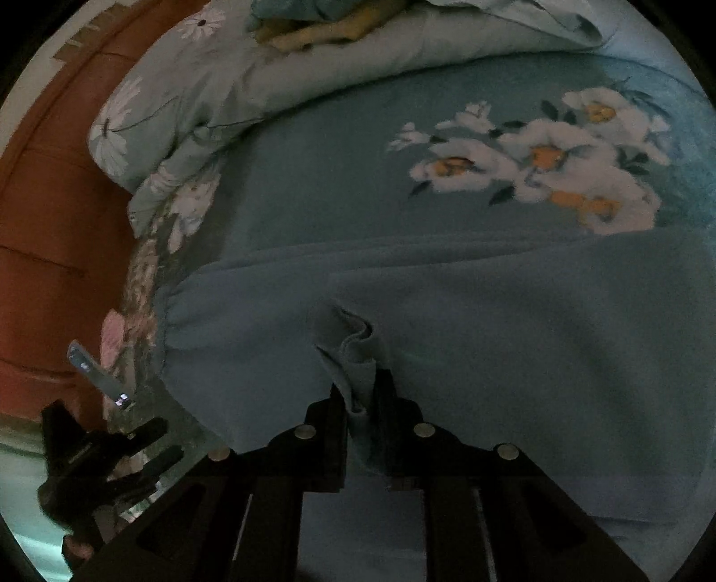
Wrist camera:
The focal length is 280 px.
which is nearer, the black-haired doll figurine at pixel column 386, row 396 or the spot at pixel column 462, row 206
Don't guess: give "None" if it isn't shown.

None

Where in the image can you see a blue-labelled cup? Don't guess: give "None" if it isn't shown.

None

Camera distance of the spot at pixel column 269, row 285?

19.8 cm

please estimate depth for the spot at pixel column 334, row 182

19.8 cm

